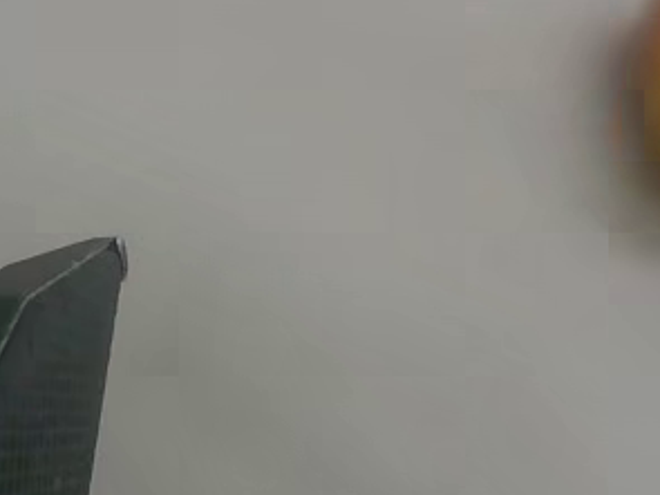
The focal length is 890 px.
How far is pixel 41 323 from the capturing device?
0.075 meters

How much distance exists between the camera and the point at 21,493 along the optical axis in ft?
0.227

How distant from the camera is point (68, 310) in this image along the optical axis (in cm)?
8.1

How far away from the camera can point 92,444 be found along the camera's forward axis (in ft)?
0.295

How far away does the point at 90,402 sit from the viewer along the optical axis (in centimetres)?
8.8
